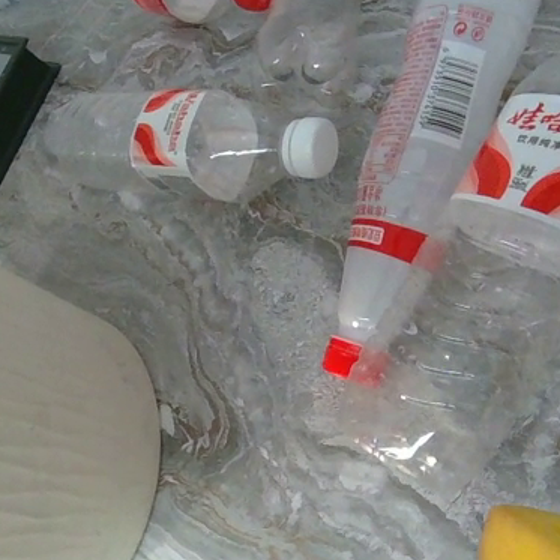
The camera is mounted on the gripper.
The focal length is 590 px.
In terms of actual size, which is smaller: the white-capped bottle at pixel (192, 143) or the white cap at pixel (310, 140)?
The white cap
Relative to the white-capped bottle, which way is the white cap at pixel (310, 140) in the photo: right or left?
Right
